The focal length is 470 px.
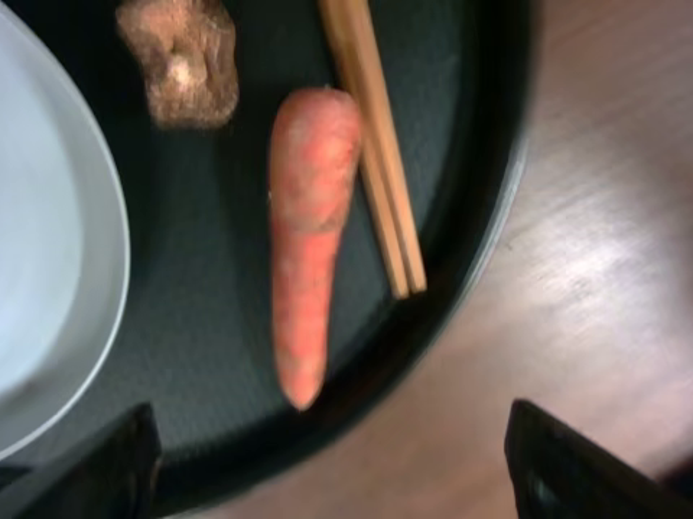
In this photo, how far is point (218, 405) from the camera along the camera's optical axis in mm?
203

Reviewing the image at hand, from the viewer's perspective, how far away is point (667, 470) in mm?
273

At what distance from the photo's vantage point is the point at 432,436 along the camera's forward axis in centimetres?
23.4

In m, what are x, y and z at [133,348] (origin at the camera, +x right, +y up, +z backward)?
(-0.087, -0.036, -0.189)

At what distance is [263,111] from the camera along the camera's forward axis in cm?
17.6

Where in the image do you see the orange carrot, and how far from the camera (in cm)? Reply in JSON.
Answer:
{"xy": [314, 245], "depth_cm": 16.7}

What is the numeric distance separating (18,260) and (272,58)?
4.72 inches

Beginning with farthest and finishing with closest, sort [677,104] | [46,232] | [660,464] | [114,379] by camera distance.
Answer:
1. [660,464]
2. [677,104]
3. [114,379]
4. [46,232]

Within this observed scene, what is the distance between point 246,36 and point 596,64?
14.7 cm

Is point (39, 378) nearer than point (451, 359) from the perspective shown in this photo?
Yes

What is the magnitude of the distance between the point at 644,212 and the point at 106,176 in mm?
234

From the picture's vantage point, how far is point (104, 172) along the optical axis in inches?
6.21

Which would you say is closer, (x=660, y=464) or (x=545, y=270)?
(x=545, y=270)

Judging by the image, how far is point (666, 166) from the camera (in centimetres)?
22.0

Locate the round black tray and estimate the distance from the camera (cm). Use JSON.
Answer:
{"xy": [458, 296], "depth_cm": 19.3}

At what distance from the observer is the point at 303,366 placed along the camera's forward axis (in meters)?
0.185

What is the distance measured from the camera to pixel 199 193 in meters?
0.179

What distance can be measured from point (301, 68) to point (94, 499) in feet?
0.498

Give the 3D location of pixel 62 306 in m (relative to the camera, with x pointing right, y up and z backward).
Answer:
(-0.109, -0.018, -0.176)
